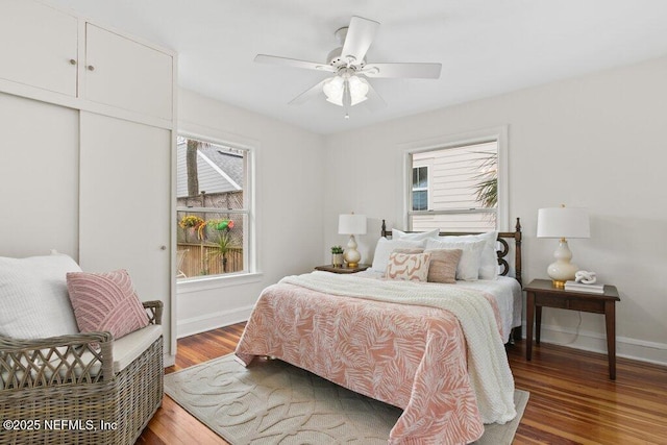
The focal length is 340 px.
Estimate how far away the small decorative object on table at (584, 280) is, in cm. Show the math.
Endpoints: (564, 283), (604, 287)
Actual size: about 33.2 cm
Size in pixels = sqrt((604 - 564)^2 + (287 - 283)^2) = 40 px
Distance = focal length * actual size / size in pixels = 340 * 33.2 / 40 = 282.2 cm
